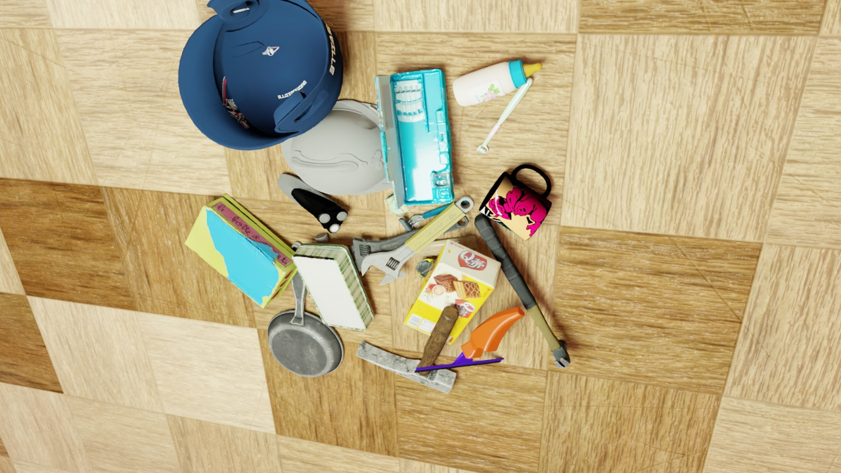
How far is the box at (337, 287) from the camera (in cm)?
122.7
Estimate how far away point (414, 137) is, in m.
0.955
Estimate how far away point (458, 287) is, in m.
1.111
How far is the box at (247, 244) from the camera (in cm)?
124.9
